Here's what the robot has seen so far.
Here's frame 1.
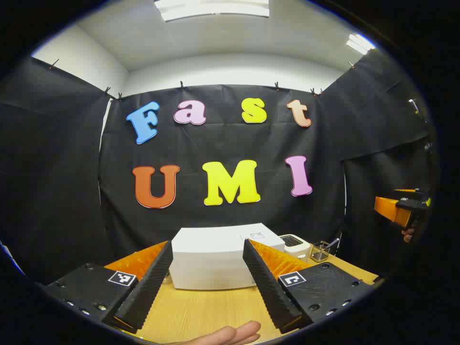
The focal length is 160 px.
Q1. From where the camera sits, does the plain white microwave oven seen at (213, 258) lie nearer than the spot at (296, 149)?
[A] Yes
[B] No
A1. [A]

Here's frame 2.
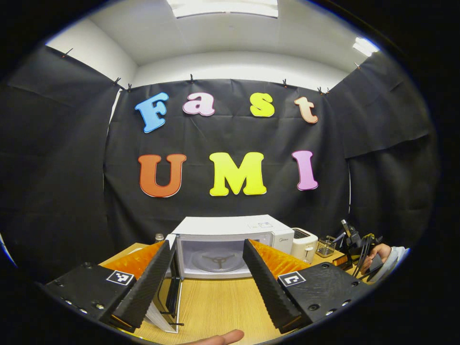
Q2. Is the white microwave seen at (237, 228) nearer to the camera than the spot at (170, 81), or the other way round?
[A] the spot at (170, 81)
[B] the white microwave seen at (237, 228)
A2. [B]

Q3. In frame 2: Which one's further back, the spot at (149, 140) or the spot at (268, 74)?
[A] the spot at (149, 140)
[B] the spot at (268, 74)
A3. [B]

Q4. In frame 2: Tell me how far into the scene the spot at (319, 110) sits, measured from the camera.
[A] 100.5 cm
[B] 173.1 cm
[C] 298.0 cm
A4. [A]

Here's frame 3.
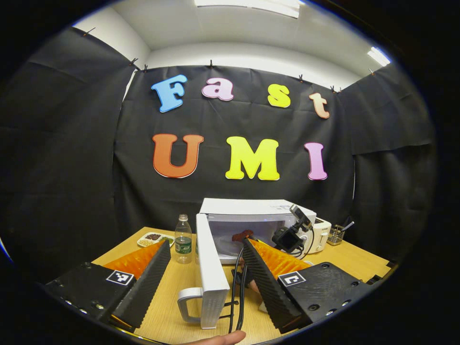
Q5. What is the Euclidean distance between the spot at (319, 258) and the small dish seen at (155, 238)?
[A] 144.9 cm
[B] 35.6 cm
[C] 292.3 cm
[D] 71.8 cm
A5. [D]

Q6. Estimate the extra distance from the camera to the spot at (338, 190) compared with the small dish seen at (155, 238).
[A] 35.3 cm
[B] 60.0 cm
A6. [A]

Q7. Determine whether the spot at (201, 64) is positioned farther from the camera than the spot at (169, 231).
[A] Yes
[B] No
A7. [A]

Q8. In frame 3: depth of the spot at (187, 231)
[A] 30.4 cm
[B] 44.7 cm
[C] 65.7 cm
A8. [B]

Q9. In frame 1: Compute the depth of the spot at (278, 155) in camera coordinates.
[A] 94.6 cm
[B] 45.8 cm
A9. [A]

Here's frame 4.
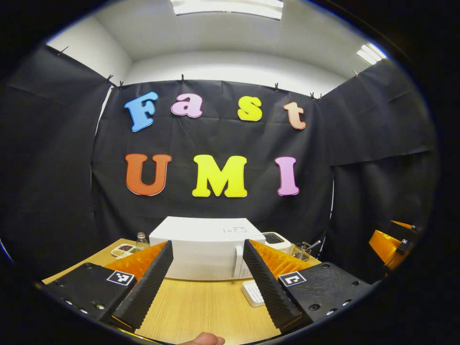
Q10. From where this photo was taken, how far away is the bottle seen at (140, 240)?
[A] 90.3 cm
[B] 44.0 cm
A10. [B]

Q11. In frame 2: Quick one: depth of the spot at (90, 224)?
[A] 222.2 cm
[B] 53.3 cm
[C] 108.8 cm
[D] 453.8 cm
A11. [B]

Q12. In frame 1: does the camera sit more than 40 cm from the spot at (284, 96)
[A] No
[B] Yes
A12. [B]

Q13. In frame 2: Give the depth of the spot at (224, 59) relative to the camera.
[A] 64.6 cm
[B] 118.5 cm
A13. [B]

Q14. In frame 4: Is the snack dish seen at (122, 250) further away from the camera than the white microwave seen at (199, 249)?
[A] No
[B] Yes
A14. [B]

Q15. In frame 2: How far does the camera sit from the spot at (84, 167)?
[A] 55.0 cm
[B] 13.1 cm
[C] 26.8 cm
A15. [A]

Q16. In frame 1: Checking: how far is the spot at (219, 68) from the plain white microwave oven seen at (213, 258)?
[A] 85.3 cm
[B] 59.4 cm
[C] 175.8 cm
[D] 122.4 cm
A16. [C]

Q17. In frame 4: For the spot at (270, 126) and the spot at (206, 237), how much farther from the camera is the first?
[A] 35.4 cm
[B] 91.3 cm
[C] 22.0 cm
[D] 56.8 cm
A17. [D]

